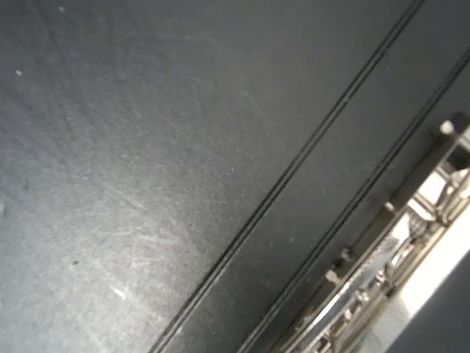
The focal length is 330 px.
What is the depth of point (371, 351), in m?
0.098
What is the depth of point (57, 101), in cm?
8.3
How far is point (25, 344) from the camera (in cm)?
9.2
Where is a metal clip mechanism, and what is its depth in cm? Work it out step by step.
Location: (458, 191)
Edges: (352, 248), (423, 305)
Size in pixels = sqrt((423 - 352)^2 + (305 - 248)^2) = 91 px
Actual size ≈ 2.6 cm
Distance from the camera = focal length * actual size / size in pixels = 330 * 2.6 / 91 = 9.4 cm
